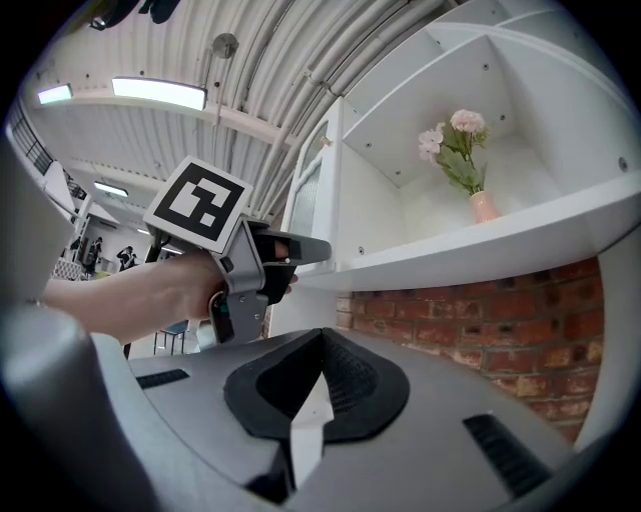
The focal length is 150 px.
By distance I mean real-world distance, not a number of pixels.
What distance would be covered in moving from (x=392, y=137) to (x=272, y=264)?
379mm

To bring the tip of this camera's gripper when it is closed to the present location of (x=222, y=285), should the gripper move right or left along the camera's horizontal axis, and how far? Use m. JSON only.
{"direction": "left", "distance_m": 0.078}

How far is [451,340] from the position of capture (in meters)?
0.265

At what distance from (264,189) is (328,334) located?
7.358 feet

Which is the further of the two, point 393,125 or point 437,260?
point 393,125

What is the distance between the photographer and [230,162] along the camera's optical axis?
71.89 inches

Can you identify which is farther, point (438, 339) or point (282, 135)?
point (282, 135)

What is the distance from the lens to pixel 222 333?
0.113 m

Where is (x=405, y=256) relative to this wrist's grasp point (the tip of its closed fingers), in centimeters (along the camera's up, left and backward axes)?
(5.1, -8.5, -2.6)

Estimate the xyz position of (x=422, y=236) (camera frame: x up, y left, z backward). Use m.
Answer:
(0.045, -0.253, -0.342)

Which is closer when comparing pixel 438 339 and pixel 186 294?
pixel 186 294

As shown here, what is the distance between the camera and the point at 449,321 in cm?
28.4

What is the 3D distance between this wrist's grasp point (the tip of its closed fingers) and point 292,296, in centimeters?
37.7

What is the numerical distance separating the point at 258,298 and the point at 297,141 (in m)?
1.522

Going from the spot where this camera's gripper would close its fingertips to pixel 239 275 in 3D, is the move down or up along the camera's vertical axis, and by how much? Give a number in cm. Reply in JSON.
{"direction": "up", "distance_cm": 3.7}

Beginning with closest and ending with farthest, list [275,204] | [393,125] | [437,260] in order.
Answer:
[437,260]
[393,125]
[275,204]

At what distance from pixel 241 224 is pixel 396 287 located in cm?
35.2

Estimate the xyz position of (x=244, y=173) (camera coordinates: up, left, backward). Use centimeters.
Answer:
(126.7, 121.4, -205.4)

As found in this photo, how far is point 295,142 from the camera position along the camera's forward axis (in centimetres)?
120.5

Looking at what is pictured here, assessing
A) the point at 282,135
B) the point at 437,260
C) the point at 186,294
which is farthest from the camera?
the point at 282,135

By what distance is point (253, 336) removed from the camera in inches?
4.91

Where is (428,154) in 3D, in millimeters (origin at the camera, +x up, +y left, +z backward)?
(197, -208, -230)

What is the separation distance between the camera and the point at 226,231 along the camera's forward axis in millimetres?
97

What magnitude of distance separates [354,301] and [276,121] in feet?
6.163

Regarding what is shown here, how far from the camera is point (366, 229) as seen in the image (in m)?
0.280

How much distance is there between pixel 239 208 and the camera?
10.5cm

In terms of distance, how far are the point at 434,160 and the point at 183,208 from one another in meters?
0.388
